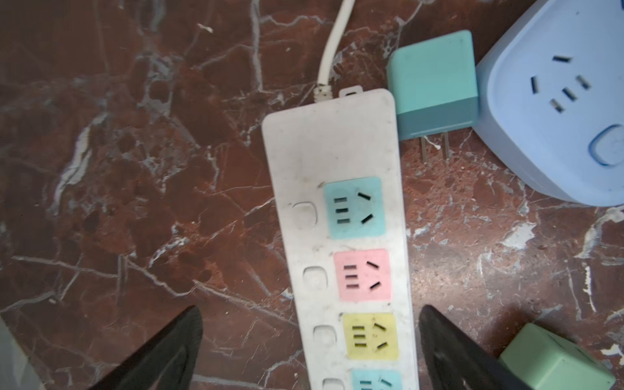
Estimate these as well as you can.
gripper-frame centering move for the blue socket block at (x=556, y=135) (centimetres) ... 12.2 to the right / 6.3 up
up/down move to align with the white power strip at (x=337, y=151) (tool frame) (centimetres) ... 5.0 up
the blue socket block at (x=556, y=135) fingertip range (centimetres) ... 14.5
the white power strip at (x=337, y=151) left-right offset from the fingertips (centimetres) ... 1.7 to the right
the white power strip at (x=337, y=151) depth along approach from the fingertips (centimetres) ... 6.5
